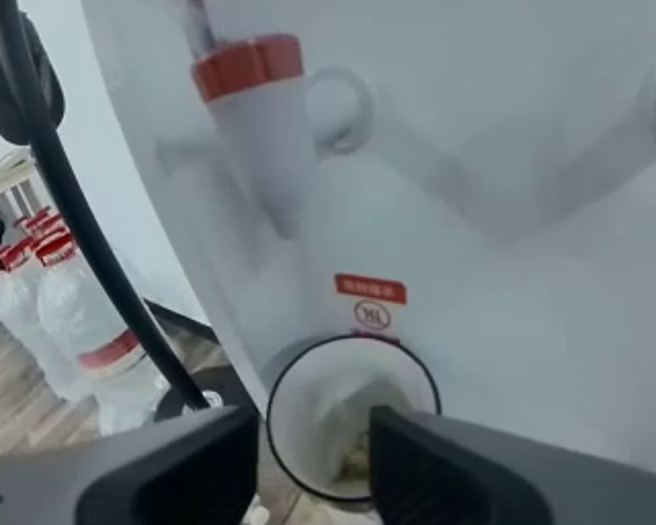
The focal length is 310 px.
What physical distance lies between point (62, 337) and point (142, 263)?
0.332 meters

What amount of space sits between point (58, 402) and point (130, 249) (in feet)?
1.905

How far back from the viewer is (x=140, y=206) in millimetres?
709

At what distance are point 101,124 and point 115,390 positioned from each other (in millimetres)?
692

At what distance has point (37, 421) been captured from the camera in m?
0.728

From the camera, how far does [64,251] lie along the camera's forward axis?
1.924 ft

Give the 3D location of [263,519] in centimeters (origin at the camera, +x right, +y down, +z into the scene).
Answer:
(-11.2, 48.1, 47.6)

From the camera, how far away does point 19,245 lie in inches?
24.96

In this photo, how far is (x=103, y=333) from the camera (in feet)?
2.081

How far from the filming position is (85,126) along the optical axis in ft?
2.130

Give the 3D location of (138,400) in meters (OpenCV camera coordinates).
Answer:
(-0.490, 0.369, 0.690)

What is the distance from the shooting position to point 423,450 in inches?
2.91

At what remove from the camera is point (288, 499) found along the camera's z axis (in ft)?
1.634

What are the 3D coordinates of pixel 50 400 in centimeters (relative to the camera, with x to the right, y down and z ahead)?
(-92.1, 48.0, 76.5)

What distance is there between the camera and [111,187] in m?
0.732

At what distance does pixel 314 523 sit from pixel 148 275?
2.648ft
